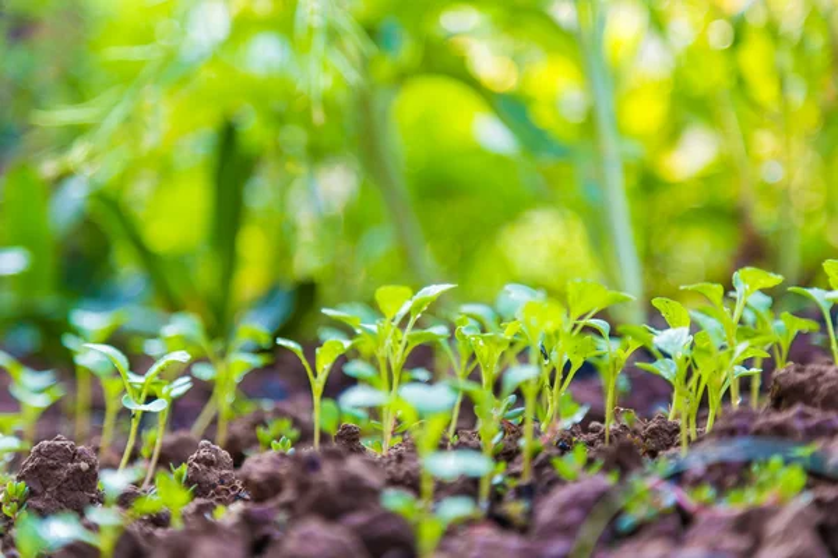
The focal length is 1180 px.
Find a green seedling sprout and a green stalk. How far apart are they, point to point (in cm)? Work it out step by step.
Green seedling sprout: pixel (393, 338), depth ≈ 47.7 cm
Green stalk: pixel (391, 179), depth ≈ 88.5 cm
Difference across the image ≈ 10.0 cm
Depth difference = 88.5 − 47.7 = 40.8 cm
Total distance = √(difference across the image² + depth difference²) = √(10.0² + 40.8²) = 42.0 cm
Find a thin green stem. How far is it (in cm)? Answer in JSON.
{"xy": [157, 447], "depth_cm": 49.8}
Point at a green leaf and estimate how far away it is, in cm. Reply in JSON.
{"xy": [458, 465], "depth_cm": 34.0}
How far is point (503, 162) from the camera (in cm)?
102.2
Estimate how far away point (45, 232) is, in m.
1.013
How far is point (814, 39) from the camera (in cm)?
98.2
